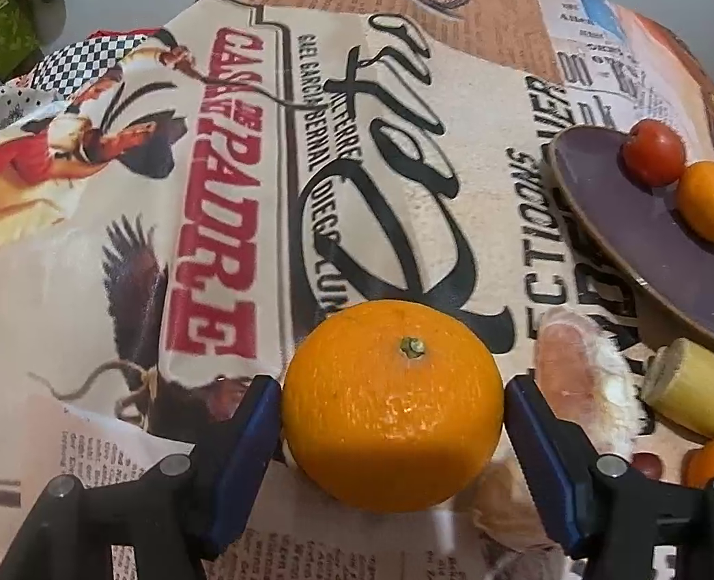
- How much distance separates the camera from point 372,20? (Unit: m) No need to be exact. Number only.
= 0.28
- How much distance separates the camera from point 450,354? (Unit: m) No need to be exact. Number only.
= 0.11
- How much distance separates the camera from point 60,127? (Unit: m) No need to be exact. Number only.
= 0.16
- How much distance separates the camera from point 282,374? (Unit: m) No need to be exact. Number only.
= 0.15
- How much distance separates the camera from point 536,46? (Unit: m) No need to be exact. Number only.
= 0.34
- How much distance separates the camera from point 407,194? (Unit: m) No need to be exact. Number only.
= 0.20
